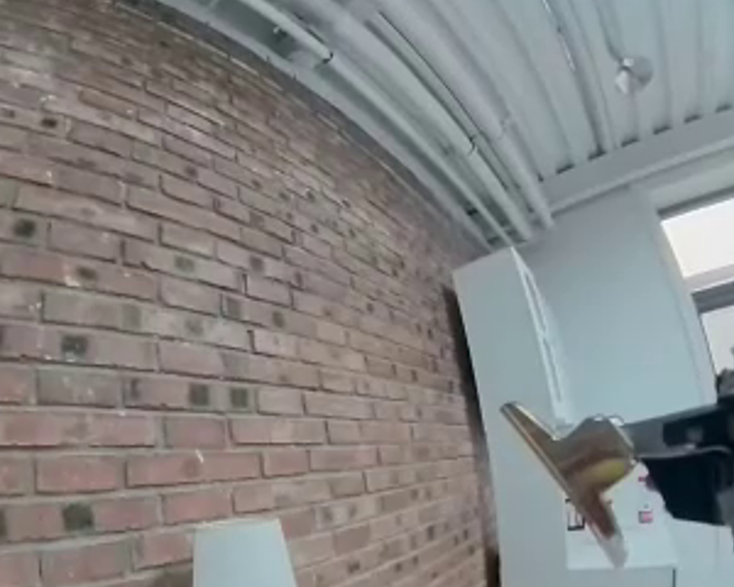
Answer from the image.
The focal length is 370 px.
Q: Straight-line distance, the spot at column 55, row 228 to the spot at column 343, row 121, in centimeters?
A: 128.9
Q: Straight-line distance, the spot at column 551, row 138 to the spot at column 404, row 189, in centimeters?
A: 130.7
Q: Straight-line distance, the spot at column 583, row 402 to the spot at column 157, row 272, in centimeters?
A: 240.6
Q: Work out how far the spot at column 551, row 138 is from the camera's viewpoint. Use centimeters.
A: 240.2
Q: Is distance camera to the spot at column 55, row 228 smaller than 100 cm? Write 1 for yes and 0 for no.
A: 1
